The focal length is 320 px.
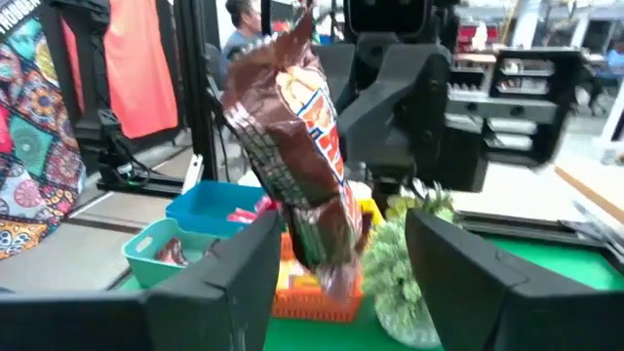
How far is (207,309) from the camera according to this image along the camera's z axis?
0.049 metres

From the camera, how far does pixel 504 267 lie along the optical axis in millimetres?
65

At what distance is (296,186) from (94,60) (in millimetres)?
752

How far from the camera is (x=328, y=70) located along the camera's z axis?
16.4 cm

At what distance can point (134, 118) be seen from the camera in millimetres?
2807

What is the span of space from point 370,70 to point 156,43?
3.399 metres

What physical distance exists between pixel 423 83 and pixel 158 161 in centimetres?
322.7

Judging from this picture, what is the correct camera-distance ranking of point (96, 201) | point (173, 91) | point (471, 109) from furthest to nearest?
1. point (173, 91)
2. point (96, 201)
3. point (471, 109)

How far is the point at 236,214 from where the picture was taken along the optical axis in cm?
59.4

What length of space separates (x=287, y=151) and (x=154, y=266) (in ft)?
1.249

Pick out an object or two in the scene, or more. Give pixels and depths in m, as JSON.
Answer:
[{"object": "bar", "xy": [296, 146], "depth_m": 0.091}]

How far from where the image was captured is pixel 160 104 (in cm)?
311.6

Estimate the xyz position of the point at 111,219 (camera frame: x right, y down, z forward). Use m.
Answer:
(-1.306, 0.306, 2.063)

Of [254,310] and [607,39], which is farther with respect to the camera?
[607,39]

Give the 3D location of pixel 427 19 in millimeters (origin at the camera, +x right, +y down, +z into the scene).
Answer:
(66, -87, 178)

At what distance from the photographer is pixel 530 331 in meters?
0.054

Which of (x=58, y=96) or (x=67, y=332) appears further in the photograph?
(x=58, y=96)

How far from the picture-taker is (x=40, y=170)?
1.958 meters
